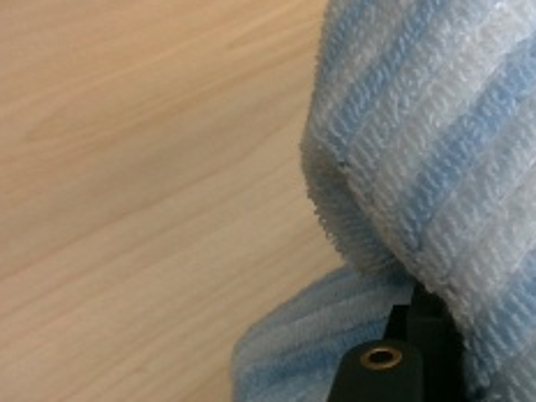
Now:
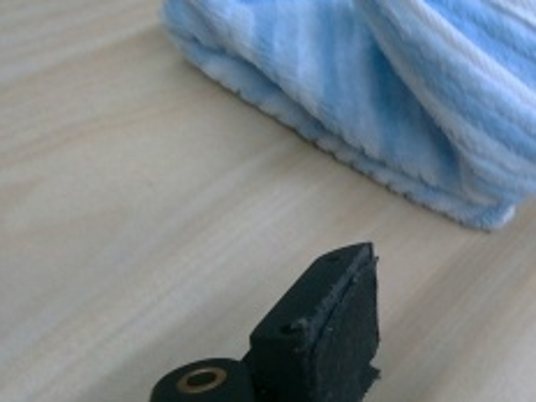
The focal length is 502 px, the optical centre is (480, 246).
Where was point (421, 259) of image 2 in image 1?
out of view
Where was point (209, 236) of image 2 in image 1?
out of view
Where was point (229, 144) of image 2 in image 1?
hidden
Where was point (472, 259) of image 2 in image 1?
out of view
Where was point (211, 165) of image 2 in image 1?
out of view
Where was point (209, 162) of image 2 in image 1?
out of view
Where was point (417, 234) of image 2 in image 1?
out of view
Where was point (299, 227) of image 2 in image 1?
out of view
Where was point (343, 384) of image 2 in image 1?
on the gripper
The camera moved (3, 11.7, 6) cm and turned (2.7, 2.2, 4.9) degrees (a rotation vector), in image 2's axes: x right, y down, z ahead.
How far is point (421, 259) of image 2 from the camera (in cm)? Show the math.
Match in image 1: out of view, so can't triangulate
Depth ~ 17.4 cm
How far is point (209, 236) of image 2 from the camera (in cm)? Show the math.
Match in image 1: out of view, so can't triangulate
Depth ~ 15.1 cm
